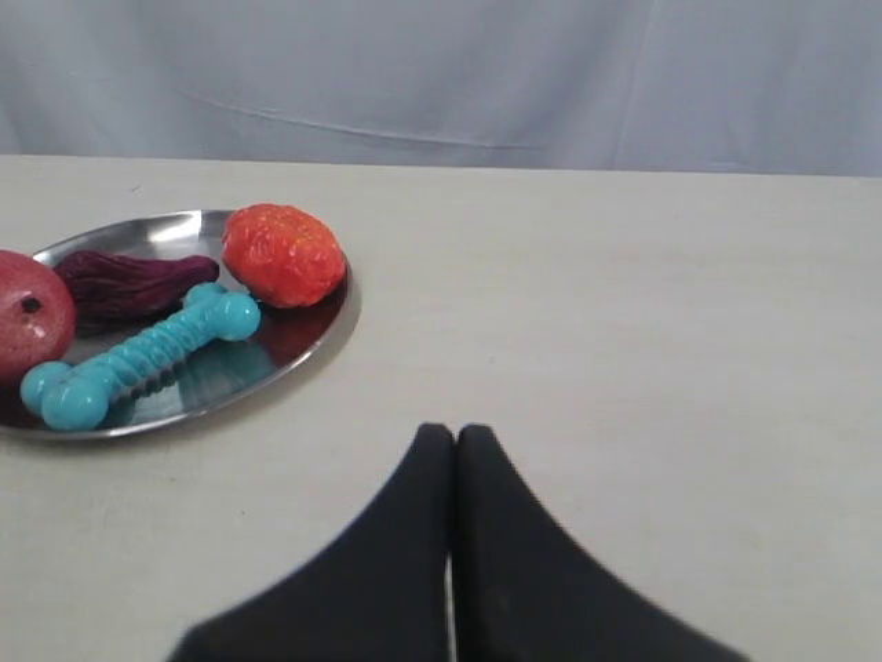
Input: Quick question: the turquoise bone or the dark purple elongated toy, which is farther from the gripper's fingertips?
Output: The dark purple elongated toy.
Input: If the robot picked up the knobbly orange ball at pixel (281, 254), which horizontal direction would it need to carry it to reach the turquoise bone?
Output: Left.
Input: Where the steel plate at pixel (296, 346) is the reference, is the dark purple elongated toy right or left of it in the photo?
Output: Left.
Input: In this gripper-camera shot, is the smooth red ball at pixel (29, 315) positioned more than 10 cm from the fingertips, measured point to point?
Output: Yes.
